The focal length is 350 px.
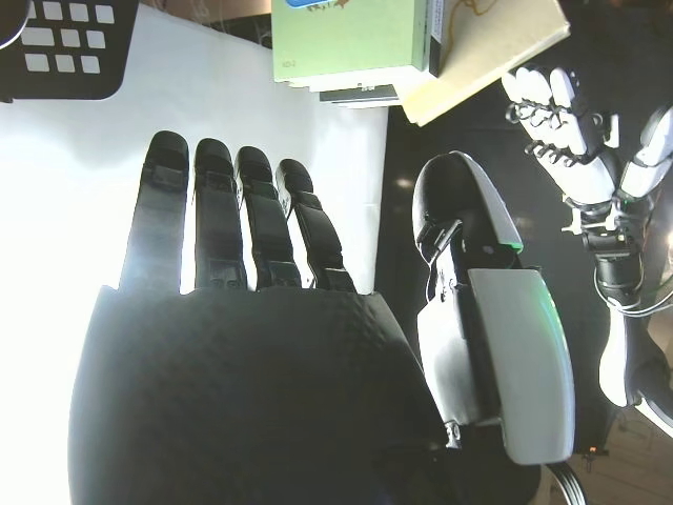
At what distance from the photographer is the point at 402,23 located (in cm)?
31.9

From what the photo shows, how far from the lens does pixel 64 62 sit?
0.29 meters

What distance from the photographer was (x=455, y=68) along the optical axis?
0.37 meters

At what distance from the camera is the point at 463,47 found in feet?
1.19

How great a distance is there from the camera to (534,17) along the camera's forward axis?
0.32 m

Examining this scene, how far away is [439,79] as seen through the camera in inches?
15.03

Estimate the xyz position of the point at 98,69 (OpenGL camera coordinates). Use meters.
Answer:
(-0.223, 0.186, -0.304)

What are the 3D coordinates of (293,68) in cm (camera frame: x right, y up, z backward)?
(-5.7, 22.1, -36.7)

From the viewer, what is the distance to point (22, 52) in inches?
11.05

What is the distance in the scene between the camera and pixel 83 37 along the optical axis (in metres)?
0.30

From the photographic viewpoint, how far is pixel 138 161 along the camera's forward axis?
413 mm
